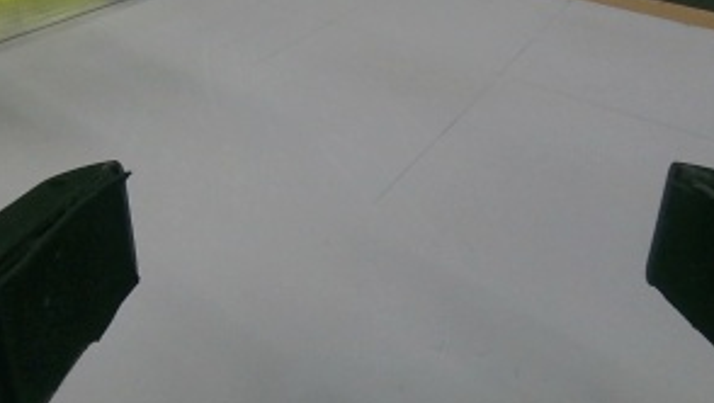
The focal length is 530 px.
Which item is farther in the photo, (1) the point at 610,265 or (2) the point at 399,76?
(2) the point at 399,76

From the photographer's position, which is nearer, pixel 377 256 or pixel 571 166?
pixel 377 256

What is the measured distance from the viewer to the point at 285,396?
15.4 centimetres

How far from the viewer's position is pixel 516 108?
10.77 inches

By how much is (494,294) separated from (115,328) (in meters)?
0.124

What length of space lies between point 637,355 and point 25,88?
30.0cm

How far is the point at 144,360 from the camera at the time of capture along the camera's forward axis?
0.524ft

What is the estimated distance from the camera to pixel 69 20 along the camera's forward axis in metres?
0.331

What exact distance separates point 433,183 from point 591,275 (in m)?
0.070

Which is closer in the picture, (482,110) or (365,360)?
(365,360)

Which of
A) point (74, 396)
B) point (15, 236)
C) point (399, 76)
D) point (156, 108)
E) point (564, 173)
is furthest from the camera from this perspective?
point (399, 76)

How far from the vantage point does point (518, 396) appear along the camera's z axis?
0.157 metres

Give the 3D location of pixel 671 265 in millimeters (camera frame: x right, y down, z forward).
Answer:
(51, 10, 87)

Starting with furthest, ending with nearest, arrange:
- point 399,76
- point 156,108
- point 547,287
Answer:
1. point 399,76
2. point 156,108
3. point 547,287

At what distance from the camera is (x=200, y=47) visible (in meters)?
0.311

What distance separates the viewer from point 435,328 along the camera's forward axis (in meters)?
0.173

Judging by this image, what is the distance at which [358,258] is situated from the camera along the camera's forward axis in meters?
0.194

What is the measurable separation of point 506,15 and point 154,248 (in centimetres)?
28.7

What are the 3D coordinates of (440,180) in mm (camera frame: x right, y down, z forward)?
(36, -9, 228)

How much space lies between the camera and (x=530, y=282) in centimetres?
18.9

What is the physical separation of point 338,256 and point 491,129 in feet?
0.364

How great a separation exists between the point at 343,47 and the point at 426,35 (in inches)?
2.26

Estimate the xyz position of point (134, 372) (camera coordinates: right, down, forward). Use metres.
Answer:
(-0.065, 0.050, 0.157)
